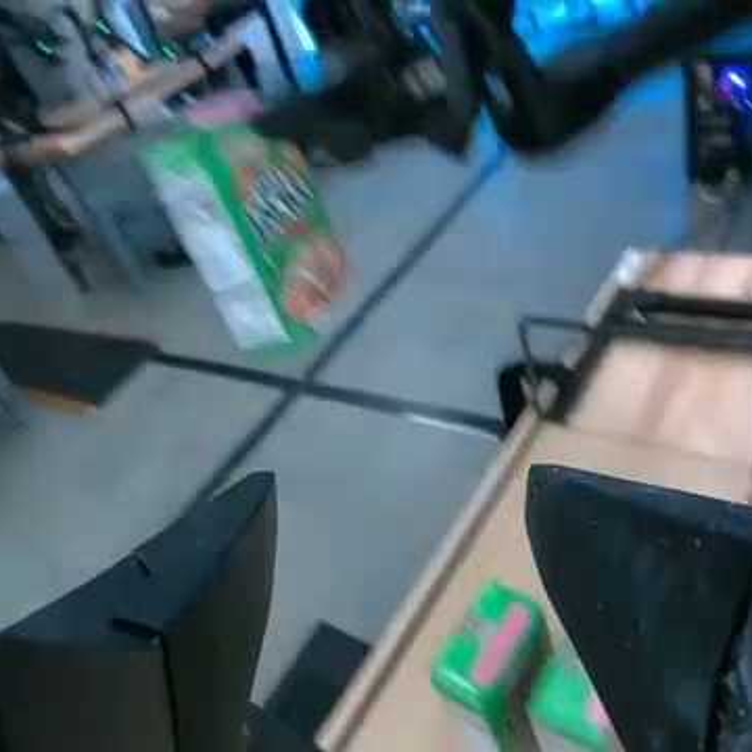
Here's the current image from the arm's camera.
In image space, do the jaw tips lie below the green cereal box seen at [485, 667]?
no

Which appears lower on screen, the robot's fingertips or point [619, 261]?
the robot's fingertips

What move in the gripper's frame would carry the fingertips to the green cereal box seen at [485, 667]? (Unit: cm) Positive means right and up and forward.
7.7, -23.7, 21.9

